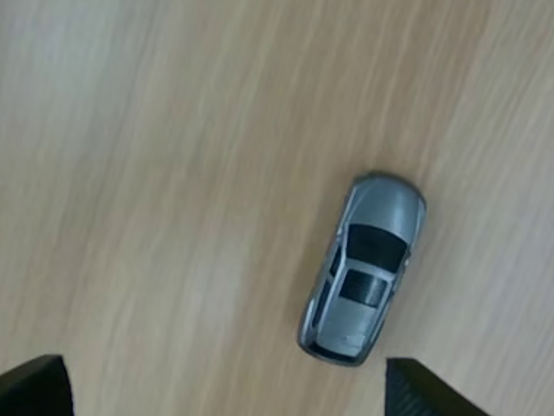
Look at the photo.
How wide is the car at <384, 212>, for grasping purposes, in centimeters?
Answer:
Around 2.4 centimeters, I'd say.
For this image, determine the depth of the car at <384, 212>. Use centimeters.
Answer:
Depth: 18.4 centimeters.
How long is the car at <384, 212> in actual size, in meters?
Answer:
Roughly 0.065 meters at its longest.
